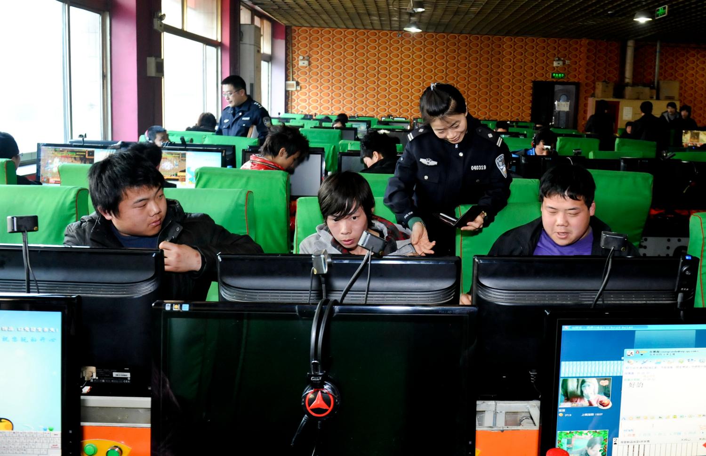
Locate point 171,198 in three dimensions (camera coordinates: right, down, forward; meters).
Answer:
(-0.66, -0.11, 2.45)

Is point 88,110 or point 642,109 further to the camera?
point 642,109

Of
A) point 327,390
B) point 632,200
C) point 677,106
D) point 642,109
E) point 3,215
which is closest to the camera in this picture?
point 327,390

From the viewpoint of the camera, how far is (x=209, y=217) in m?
2.02

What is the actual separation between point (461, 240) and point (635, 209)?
0.98 metres

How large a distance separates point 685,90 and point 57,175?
15.7 meters

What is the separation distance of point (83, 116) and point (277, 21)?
951 centimetres

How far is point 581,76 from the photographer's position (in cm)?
1595

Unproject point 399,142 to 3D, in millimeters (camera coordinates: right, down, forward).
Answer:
(426, -790, 6230)

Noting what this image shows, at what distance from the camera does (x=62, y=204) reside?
2410 mm

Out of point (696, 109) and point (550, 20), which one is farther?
point (696, 109)

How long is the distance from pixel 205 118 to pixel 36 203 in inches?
199

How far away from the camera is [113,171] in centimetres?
180

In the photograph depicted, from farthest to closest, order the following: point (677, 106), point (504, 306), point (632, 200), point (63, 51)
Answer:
point (677, 106) → point (63, 51) → point (632, 200) → point (504, 306)

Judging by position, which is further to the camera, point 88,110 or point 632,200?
point 88,110

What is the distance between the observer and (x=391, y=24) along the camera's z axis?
1466cm

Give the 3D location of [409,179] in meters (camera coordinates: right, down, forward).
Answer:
(0.23, -0.20, 2.74)

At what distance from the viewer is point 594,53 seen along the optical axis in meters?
15.9

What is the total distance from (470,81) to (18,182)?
13.7 meters

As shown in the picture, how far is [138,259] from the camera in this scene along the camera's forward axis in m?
1.08

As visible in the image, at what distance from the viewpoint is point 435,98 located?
246cm

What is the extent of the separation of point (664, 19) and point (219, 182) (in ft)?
36.8

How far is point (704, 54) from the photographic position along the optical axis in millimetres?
16125
